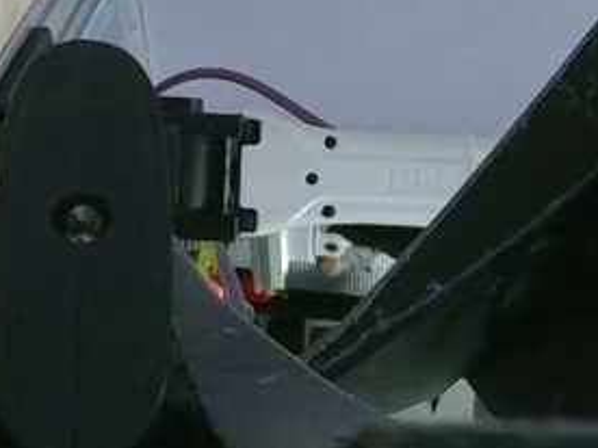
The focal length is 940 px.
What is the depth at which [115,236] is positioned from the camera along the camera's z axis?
0.269 ft

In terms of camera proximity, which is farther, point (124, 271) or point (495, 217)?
point (495, 217)

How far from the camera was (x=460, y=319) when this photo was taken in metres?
0.20

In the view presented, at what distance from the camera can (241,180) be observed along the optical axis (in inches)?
19.52

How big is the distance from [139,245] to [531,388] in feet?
0.51

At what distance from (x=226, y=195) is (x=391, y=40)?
15.01 inches

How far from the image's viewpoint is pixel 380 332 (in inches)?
7.58

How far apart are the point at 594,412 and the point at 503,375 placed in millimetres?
22

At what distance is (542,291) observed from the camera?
0.21 metres

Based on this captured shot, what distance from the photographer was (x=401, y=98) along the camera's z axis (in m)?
0.87

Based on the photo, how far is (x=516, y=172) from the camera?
191 millimetres

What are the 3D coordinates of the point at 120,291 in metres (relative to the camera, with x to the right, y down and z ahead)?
(-0.015, 0.006, 0.080)

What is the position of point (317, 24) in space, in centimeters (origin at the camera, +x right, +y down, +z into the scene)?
(1.4, -17.1, 81.8)

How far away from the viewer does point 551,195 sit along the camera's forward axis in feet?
0.61

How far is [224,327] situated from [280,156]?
0.40 metres

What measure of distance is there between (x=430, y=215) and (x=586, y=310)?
0.31m

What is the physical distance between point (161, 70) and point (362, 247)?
1.357ft

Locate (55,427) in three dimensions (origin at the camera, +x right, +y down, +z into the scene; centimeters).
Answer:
(-2.0, 1.7, 7.6)

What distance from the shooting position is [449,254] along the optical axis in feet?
0.63
